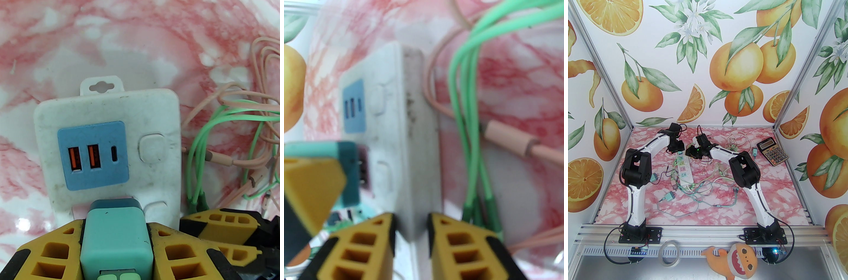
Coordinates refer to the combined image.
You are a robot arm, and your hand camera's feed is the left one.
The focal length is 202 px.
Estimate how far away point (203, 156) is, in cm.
13.1
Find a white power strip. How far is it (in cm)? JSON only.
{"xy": [108, 113], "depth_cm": 9.8}
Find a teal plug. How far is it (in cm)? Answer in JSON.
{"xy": [114, 216], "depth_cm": 7.9}
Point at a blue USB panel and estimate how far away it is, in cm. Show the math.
Pixel: (93, 157)
Edges: (61, 160), (127, 151)
Span in pixels = √((127 − 61)² + (160 − 151)²) = 67 px
Real span ≈ 3.4 cm
Distance from the camera = focal length × real span / span in pixels = 202 × 3.4 / 67 = 10.3 cm
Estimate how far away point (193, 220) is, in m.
0.126
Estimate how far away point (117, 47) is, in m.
0.123
